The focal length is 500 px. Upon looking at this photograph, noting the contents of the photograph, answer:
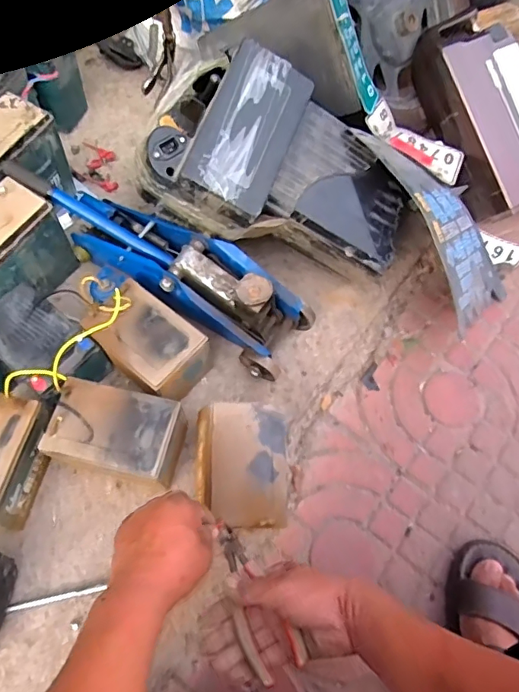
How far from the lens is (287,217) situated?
2.234 feet

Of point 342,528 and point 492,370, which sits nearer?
point 342,528

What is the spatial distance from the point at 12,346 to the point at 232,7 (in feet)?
2.174

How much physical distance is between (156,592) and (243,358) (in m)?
0.382

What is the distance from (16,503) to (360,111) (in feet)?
2.448

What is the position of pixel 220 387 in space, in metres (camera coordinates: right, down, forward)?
(-0.058, 0.061, 0.734)

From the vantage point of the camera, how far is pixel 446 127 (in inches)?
34.27

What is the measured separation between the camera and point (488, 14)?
3.340 ft

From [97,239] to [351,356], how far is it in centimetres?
42.4

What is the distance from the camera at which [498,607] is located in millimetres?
607

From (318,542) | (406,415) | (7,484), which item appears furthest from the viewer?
(406,415)

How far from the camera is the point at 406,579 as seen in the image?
0.671 m

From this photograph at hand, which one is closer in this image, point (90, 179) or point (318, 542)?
point (318, 542)

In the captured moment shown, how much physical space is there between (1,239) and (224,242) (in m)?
0.292

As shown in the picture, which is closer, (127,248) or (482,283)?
(127,248)

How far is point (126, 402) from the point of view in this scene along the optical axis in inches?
24.62

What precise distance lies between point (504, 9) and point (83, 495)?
118.7cm

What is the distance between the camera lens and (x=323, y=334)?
78.3cm

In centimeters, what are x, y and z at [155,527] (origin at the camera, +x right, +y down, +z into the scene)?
(-9.4, 16.5, 45.4)

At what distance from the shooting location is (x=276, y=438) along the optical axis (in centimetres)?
62.1

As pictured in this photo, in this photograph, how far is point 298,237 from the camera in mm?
722

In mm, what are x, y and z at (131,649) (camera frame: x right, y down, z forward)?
(-91, 215, 354)

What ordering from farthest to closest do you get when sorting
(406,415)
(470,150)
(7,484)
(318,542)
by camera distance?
(470,150) → (406,415) → (318,542) → (7,484)
